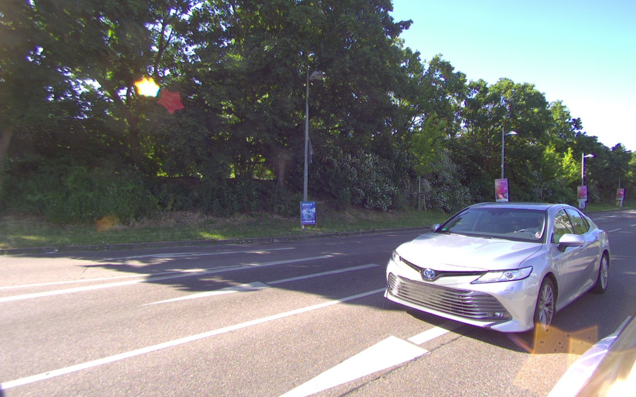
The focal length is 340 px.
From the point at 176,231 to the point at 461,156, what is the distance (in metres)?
27.0

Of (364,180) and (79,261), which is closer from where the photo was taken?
(79,261)

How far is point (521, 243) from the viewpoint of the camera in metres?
4.00

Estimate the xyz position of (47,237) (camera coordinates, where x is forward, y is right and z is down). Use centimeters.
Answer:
(973, -786, 110)

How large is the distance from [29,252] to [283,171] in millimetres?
10211

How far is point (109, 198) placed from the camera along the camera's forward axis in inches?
470

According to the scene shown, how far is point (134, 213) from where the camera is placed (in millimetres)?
12142

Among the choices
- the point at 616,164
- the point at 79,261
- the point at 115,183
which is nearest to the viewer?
the point at 79,261

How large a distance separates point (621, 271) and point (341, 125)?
447 inches

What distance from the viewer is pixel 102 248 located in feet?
30.5

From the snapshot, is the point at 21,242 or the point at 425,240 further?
the point at 21,242

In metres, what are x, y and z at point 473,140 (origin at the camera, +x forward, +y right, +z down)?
(31.18, 14.15, -5.09)

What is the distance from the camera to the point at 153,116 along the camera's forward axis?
37.2 ft

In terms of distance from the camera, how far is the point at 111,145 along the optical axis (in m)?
16.0

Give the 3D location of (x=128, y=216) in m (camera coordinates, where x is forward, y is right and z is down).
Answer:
(12.04, -6.78, 0.63)

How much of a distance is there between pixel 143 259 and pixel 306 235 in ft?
19.6

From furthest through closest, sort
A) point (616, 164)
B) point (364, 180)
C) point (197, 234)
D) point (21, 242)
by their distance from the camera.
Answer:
1. point (616, 164)
2. point (364, 180)
3. point (197, 234)
4. point (21, 242)

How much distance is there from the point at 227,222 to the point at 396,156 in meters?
15.2

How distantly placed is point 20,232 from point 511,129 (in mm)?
30632

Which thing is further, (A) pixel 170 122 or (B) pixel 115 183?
(B) pixel 115 183

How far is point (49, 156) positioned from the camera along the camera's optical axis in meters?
14.5

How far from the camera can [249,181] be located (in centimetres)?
1656

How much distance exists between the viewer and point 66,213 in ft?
36.7
